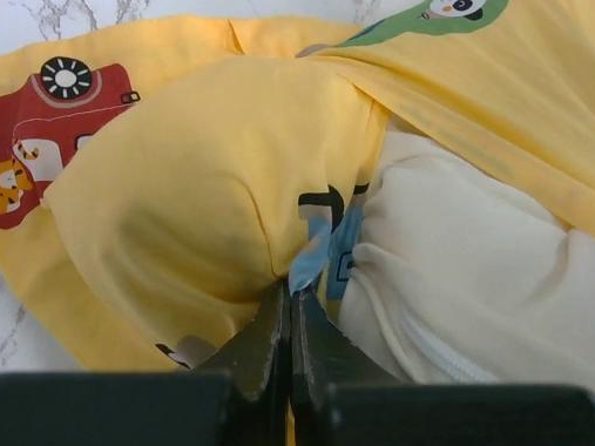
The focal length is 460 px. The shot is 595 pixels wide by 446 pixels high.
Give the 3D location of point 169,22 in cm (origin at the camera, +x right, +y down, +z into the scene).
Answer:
(-5.1, -8.0, 18.6)

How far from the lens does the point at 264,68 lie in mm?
148

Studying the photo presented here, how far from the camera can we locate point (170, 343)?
135 millimetres

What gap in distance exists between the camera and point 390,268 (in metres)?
0.119

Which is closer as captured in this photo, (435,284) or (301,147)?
(435,284)

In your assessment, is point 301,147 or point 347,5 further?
point 347,5

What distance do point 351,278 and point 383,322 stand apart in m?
0.019

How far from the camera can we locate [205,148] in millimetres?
127

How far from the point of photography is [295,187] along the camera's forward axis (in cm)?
13.1

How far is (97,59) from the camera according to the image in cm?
18.1

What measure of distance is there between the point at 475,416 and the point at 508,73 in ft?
0.515

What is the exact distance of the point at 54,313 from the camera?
0.537ft

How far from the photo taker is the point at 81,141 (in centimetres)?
17.0

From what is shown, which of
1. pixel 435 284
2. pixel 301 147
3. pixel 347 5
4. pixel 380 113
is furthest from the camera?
pixel 347 5

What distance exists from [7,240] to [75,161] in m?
0.053

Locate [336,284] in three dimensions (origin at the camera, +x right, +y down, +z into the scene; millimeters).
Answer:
(11, 18, 132)

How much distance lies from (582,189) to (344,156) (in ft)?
0.241

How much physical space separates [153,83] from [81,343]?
10.1 cm

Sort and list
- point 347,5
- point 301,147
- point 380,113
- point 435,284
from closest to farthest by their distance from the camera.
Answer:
1. point 435,284
2. point 301,147
3. point 380,113
4. point 347,5

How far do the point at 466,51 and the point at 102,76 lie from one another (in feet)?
0.449

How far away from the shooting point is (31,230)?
0.167 m

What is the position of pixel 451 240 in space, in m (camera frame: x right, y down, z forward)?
(0.041, 0.005, 0.124)

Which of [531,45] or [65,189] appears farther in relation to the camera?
[531,45]
